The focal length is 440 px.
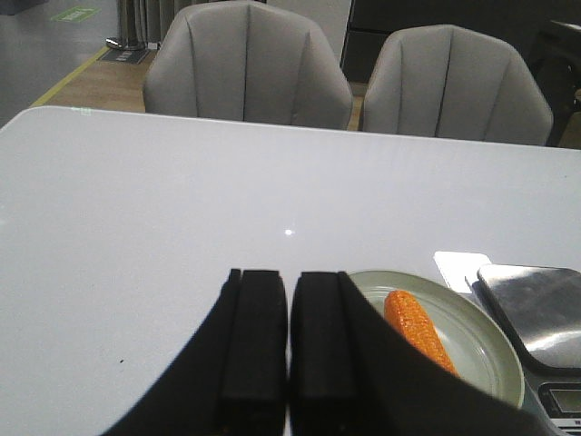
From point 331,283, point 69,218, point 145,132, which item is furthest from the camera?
point 145,132

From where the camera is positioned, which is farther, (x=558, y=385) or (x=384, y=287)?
(x=384, y=287)

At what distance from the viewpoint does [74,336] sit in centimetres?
40.8

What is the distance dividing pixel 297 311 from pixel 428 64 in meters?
1.184

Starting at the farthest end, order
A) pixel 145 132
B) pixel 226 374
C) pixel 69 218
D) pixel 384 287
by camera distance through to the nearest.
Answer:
pixel 145 132 > pixel 69 218 > pixel 384 287 > pixel 226 374

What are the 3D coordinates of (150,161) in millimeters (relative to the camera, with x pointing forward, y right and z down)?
(701, -221, -58)

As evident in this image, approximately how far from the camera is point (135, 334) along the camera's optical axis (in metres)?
0.418

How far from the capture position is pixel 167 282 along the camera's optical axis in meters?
0.480

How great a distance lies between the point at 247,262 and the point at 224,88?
69.6cm

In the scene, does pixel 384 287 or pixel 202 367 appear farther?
pixel 384 287

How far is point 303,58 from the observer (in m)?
1.096

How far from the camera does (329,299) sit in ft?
0.339

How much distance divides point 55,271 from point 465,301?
1.418 ft

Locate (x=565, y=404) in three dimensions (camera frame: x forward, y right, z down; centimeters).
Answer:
(38.1, 23.4, 17.6)

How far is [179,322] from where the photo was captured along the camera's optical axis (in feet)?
1.434

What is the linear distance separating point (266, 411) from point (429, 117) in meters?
1.229

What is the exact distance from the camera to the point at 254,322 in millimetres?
91

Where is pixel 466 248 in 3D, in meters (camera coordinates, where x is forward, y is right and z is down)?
(0.600, 0.234, 0.068)

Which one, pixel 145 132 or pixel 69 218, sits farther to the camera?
pixel 145 132

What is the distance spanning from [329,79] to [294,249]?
2.064 ft

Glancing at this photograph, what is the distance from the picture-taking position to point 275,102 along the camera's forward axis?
1136 millimetres

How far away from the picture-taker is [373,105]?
1.089 m

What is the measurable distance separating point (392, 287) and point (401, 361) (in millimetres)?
432
